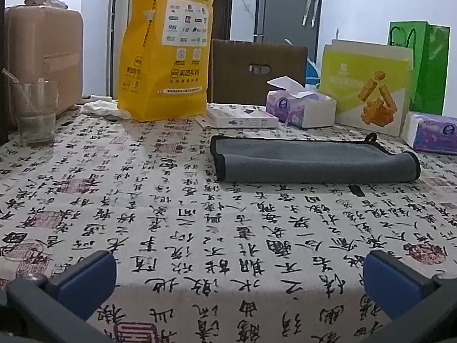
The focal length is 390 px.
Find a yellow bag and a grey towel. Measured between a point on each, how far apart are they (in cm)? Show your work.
Yellow bag: pixel (163, 64), depth ≈ 73.5 cm
Grey towel: pixel (241, 160), depth ≈ 47.6 cm
Gap in the image plane ≈ 24.0 cm
Depth gap = 73.5 - 47.6 = 25.9 cm
Total distance = √(gap in the image plane² + depth gap²) = √(24.0² + 25.9²) = 35.3 cm
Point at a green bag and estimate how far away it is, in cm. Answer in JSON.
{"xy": [428, 41], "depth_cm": 78.8}
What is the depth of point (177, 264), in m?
0.298
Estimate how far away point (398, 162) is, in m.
0.510
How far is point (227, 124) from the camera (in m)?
0.754
